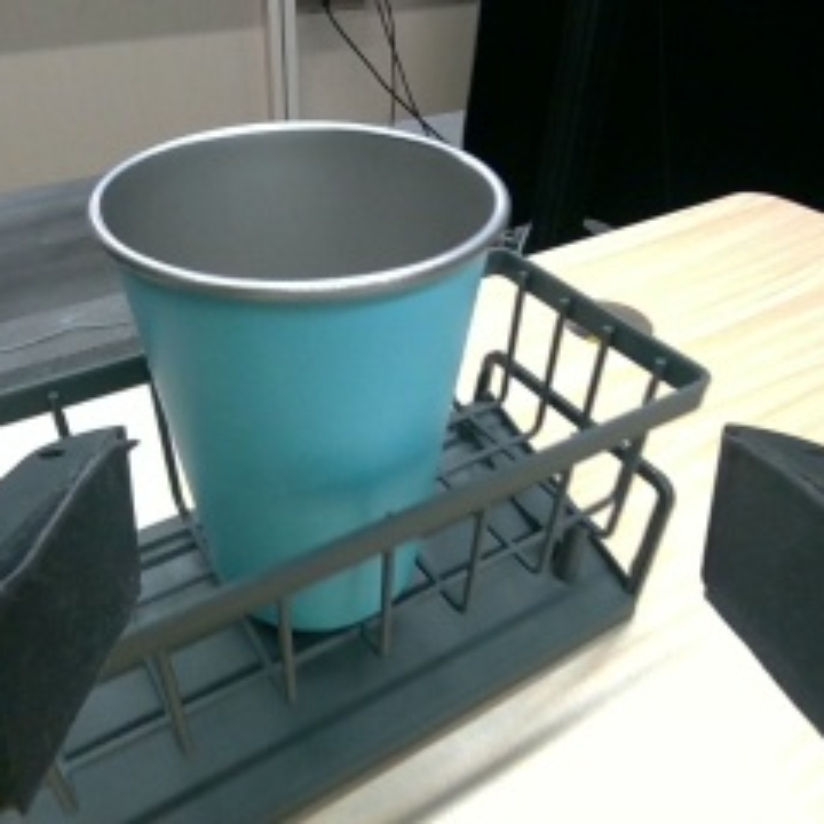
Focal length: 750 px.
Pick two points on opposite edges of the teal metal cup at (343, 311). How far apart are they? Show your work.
Actual size ≈ 6.9 cm
Opposite edges: (155, 379), (482, 262)
Size in pixels = √((482 - 155)² + (379 - 262)²) = 347 px
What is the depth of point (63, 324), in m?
1.627
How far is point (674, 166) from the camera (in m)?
1.323
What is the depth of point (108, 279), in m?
1.800
